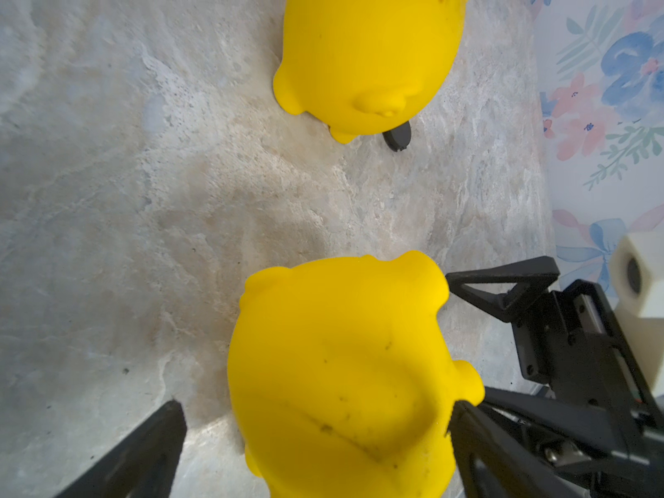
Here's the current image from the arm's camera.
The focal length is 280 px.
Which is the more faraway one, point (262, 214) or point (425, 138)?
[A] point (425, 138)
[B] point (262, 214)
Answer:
[A]
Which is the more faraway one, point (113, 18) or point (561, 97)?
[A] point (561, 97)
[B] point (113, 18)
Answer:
[A]
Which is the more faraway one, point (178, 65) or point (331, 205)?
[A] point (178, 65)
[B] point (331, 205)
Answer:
[B]
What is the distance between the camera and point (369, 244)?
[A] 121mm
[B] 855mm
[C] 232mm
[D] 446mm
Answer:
[C]
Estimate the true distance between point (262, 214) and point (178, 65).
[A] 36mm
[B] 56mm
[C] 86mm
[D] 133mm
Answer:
[C]
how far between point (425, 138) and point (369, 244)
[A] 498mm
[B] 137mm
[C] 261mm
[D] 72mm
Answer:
[B]
